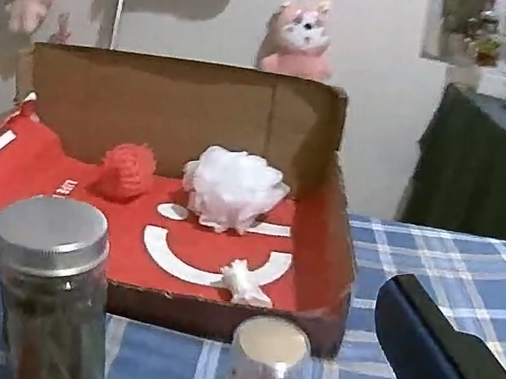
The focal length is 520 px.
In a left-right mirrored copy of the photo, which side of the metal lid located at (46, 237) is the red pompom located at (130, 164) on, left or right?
Left
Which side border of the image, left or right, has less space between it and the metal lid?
Left
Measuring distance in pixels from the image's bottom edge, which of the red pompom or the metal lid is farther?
The red pompom
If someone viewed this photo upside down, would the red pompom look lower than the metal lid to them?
Yes
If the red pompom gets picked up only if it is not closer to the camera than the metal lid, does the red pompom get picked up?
Yes
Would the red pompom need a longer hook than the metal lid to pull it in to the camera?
Yes
